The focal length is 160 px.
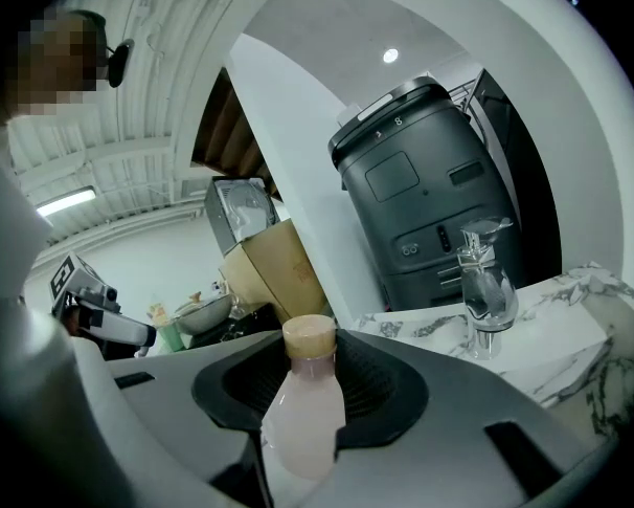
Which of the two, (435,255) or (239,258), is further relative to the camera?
(239,258)

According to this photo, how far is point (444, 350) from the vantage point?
182mm

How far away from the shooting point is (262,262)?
0.603 metres

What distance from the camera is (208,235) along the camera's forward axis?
269.6 cm

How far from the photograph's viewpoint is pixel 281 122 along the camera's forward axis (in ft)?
2.422

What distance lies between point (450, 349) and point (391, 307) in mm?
499

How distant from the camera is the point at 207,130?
1.351 m

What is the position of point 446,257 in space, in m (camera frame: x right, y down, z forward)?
(0.420, 0.011, 0.434)

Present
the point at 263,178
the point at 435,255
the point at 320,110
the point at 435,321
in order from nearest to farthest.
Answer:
the point at 435,321
the point at 435,255
the point at 320,110
the point at 263,178

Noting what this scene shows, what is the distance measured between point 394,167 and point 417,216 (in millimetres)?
179

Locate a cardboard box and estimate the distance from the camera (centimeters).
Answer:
(281,267), 65.0 centimeters

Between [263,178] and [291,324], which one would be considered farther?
[263,178]

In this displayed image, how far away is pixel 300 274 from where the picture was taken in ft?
2.291

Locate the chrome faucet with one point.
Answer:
(485, 292)

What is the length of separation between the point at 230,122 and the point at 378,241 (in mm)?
2034

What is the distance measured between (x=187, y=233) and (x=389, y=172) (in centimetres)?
327.4

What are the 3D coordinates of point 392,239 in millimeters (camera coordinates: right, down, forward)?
(273, -52, 539)

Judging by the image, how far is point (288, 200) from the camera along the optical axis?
2.225 ft

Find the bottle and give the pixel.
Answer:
(299, 428)

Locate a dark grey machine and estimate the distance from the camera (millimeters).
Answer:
[423, 194], 430 millimeters

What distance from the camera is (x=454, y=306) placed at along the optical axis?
0.203 m

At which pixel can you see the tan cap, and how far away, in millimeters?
[310, 338], 88 millimeters
